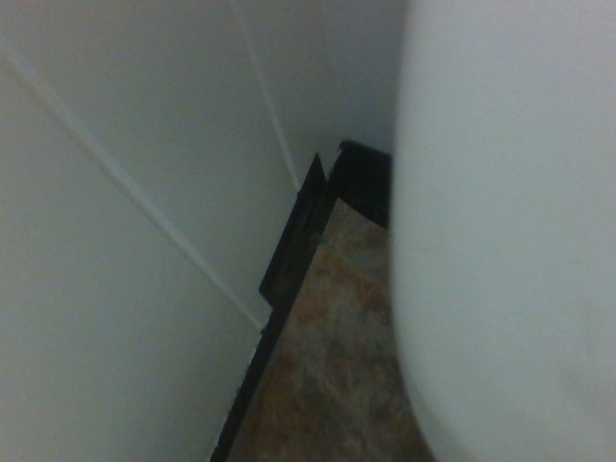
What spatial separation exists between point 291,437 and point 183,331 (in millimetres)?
327

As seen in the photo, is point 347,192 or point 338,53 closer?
point 338,53

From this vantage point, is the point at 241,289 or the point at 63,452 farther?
the point at 241,289

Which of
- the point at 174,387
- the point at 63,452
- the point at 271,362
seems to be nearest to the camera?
the point at 63,452

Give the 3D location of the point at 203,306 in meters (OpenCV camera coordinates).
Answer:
(-0.064, 0.046, 0.542)

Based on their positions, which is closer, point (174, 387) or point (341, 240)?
point (174, 387)

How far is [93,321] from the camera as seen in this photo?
389 mm

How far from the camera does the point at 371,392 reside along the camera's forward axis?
2.694 ft

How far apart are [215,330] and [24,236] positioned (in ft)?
0.951

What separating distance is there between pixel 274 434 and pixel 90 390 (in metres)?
0.419

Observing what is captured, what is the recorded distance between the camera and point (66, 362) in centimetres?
37.7

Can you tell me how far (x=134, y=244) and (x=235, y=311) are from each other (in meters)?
0.226

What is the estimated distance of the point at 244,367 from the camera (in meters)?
0.711

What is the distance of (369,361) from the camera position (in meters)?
0.828

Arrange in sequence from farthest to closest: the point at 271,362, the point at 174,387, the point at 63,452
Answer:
the point at 271,362 > the point at 174,387 > the point at 63,452

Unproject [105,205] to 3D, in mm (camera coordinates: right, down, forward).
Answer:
(-82, -10, 360)

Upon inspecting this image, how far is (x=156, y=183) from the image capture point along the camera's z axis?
403 millimetres

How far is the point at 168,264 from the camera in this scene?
0.455m

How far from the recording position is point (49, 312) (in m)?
0.346

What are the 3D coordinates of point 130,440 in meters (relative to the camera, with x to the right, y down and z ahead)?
(-0.100, 0.118, 0.499)

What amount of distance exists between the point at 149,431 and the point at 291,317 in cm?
31.7

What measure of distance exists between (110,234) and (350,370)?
485mm

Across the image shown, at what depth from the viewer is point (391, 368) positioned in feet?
2.712
